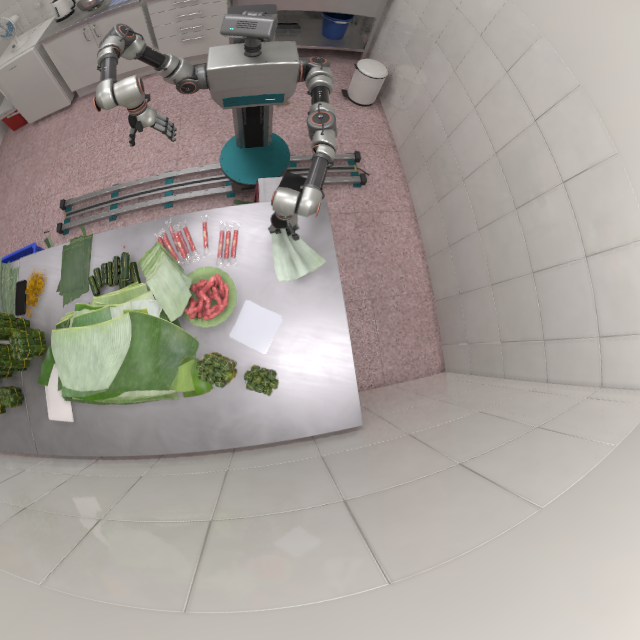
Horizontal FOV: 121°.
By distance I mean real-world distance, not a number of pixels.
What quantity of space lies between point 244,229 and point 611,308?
1397 mm

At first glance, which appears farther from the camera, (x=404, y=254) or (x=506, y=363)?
(x=404, y=254)

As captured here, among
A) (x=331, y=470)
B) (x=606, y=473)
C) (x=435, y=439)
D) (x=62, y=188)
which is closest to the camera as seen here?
(x=606, y=473)

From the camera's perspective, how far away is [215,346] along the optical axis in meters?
1.02

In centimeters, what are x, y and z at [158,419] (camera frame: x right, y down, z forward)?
(-59.3, 36.5, 95.8)

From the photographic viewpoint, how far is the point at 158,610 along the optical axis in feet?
0.81

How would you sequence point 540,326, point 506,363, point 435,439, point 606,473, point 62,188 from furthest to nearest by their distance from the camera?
point 62,188 > point 506,363 > point 540,326 > point 435,439 > point 606,473

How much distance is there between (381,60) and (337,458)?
2.85 metres

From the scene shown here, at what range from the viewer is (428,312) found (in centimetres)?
197.6

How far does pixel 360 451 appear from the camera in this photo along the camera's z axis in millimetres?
874

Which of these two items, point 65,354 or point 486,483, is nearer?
point 486,483

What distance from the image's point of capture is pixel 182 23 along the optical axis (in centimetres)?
133.7

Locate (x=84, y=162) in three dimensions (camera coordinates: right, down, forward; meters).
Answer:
(-1.876, -1.255, 1.653)

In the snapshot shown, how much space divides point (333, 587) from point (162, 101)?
296.0 cm

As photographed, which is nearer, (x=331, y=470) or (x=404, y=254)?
(x=331, y=470)

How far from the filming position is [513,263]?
1.21 metres

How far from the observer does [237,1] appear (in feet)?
4.09

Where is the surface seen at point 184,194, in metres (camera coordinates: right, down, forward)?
(-0.894, -0.828, 1.736)

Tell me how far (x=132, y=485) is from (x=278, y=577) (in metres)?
0.63

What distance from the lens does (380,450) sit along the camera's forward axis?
2.794 ft

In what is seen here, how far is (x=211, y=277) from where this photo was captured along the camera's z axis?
989 millimetres

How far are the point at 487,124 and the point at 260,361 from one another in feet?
5.01

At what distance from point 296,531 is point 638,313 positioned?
1.19m
